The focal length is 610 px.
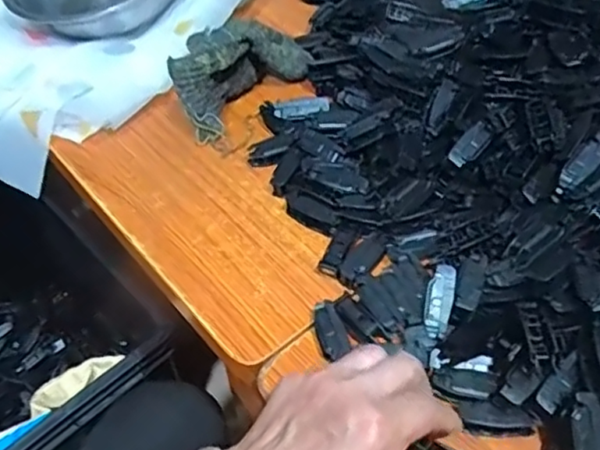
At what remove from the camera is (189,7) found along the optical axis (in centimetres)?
62.4

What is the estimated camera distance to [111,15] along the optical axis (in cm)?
59.4

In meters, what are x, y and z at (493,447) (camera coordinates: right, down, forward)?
(0.119, 0.137, 0.376)

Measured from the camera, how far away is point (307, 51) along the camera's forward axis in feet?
1.966

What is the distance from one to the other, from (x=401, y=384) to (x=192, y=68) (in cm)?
31.6

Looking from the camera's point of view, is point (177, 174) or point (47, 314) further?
point (47, 314)

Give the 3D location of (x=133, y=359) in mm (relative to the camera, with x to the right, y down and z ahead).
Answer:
(-197, 160, 721)

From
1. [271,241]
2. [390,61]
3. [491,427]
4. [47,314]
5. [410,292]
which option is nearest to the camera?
[491,427]

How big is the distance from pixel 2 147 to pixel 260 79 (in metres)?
0.250

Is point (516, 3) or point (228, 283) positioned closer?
point (228, 283)

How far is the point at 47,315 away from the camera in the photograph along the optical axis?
1055mm

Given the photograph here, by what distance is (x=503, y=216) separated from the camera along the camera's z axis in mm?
431

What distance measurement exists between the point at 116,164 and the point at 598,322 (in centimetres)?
38.8

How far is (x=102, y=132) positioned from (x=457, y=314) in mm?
351

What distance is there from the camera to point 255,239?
0.480m

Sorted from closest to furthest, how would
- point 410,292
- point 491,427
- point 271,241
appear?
point 491,427 → point 410,292 → point 271,241

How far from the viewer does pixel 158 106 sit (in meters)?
0.570

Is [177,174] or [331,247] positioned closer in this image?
[331,247]

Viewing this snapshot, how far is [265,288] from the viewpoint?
451mm

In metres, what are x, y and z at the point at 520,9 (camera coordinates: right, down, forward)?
(0.188, -0.184, 0.523)

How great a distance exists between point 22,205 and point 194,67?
1.709 feet

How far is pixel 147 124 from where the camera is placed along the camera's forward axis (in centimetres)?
55.8

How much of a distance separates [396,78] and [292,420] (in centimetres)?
33.2
